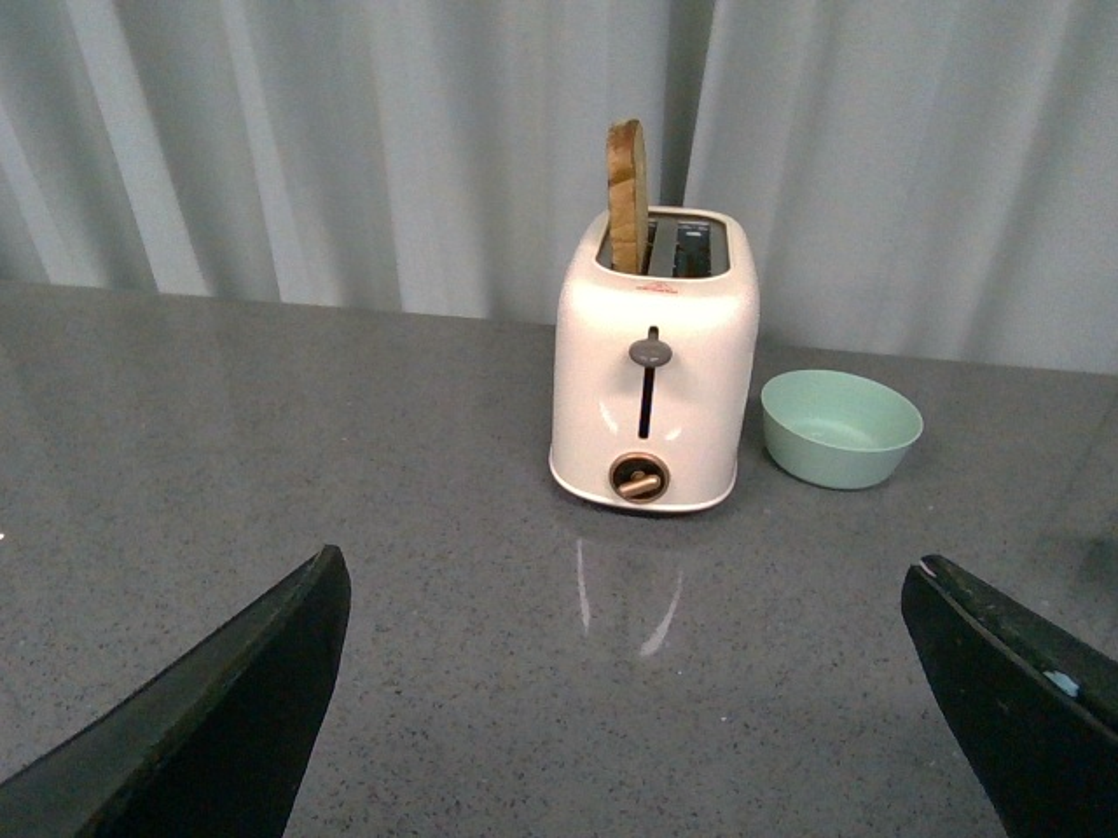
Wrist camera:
To fit around the mint-green bowl @ (841,428), the fingers should spread 12 cm.
The image puts the toaster @ (654,344) at a depth of 39 cm.
The real width of the toaster @ (654,344) is roughly 12 cm.
The actual distance between the mint-green bowl @ (841,428) and the toaster @ (654,344) is close to 27 cm.
